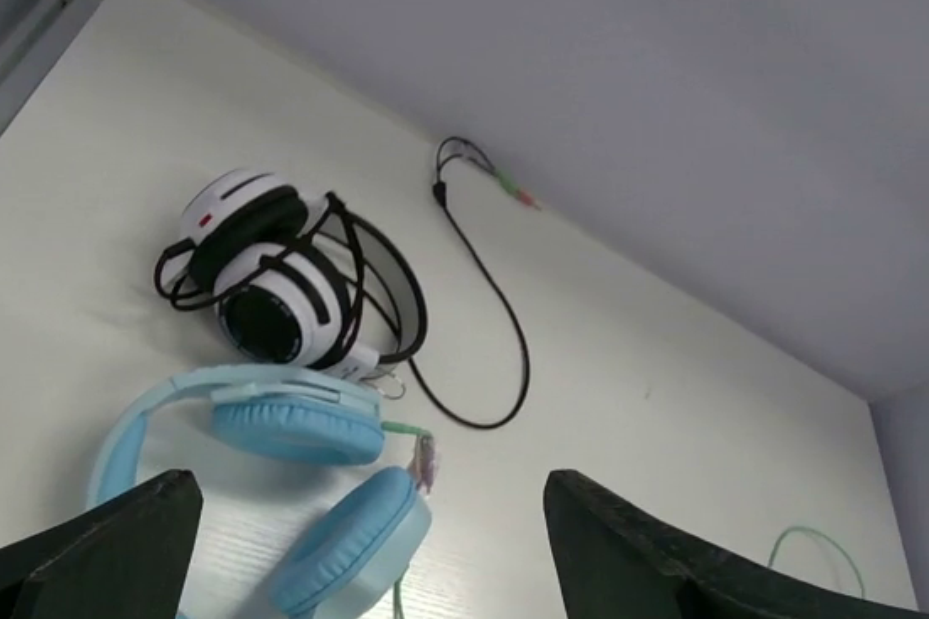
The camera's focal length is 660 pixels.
gripper needs to line up with the padded cup at <331, 552> — move left or right?
Left
Would 140 millimetres of travel straight ahead put the fingertips short of the headphones at <279, 412>?
Yes
From the camera's view, does the headphones at <279, 412> sit left or right of the gripper?
Left
Suppose the gripper extends 38 millimetres forward. Do the fingertips end up beyond the point level with the padded cup at <331, 552>?
No
As the frame is displayed, does the padded cup at <331, 552> sit down or up from the headphones at <279, 412>?
Down
